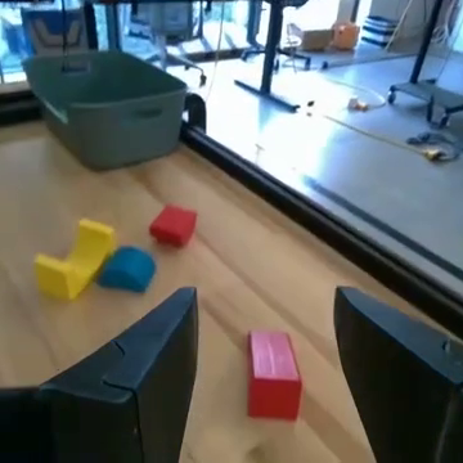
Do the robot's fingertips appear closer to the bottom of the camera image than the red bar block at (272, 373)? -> No.
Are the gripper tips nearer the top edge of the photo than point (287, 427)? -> Yes.
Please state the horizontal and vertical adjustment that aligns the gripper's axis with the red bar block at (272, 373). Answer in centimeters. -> 1.3 centimeters right and 10.9 centimeters down.
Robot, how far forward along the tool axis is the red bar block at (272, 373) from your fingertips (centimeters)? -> 10.6 centimeters.
